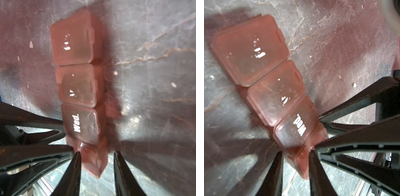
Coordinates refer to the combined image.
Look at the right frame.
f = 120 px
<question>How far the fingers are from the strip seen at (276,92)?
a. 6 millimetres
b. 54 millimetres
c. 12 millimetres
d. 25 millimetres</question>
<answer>b.</answer>
